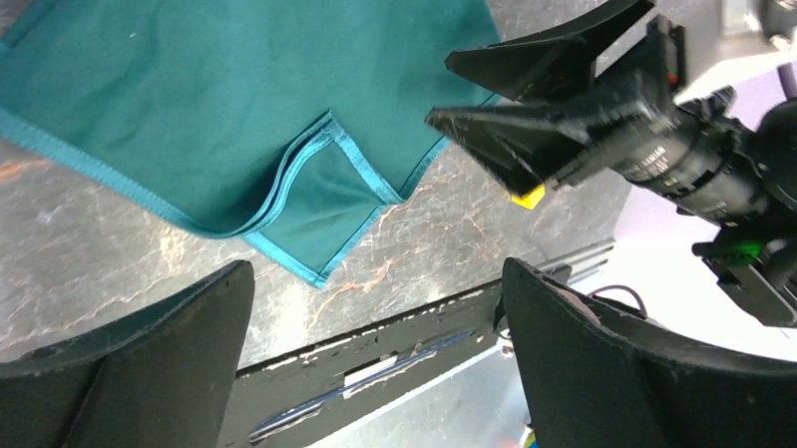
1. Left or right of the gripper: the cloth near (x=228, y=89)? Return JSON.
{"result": "left"}
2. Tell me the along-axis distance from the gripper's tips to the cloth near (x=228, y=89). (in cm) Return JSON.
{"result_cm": 11}
